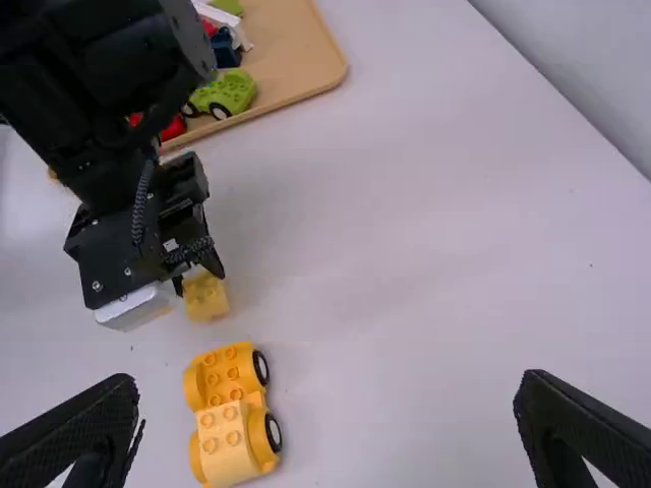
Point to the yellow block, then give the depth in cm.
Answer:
(205, 296), 33.3 cm

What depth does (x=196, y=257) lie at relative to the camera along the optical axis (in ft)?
0.904

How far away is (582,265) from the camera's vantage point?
1.036 feet

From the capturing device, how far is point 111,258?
0.235 meters

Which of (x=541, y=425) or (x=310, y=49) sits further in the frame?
(x=310, y=49)

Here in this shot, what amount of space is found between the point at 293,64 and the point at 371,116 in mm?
140

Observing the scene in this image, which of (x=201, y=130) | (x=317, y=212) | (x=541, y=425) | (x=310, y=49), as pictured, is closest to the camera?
(x=541, y=425)

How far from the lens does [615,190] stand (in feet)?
1.125

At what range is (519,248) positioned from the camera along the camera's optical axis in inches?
13.07

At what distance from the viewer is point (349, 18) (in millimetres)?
528

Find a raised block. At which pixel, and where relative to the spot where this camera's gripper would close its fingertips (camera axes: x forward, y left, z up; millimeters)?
[227, 443], offset (163, 65, -92)

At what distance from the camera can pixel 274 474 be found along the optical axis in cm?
28.3

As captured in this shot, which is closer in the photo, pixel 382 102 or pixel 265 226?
pixel 265 226

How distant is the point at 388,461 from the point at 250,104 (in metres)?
0.399

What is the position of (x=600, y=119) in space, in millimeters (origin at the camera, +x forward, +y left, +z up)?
(398, -276, 131)

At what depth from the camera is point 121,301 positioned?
0.225 metres

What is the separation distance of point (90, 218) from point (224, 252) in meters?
0.132

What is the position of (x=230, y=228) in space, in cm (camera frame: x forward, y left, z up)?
(39.5, 9.5, 2.0)

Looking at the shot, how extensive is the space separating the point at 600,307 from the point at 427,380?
142 mm
